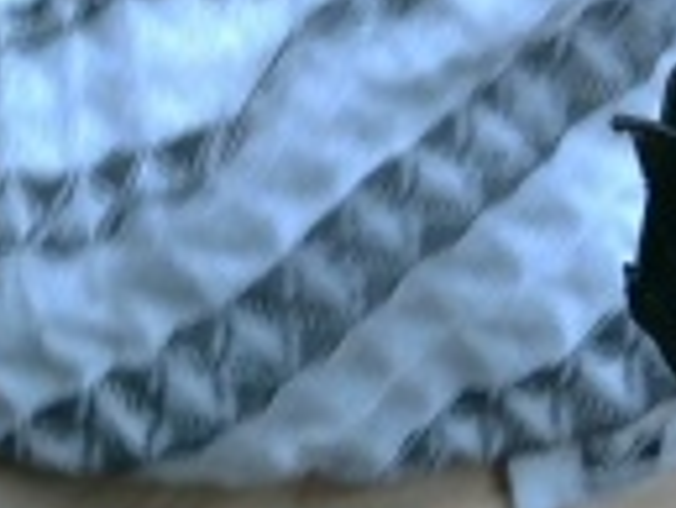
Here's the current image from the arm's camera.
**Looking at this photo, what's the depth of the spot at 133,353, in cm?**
14.9cm.

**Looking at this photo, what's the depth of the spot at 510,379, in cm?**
16.0cm.

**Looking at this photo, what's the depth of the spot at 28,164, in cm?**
15.8cm.

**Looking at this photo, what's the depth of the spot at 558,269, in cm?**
15.8cm.

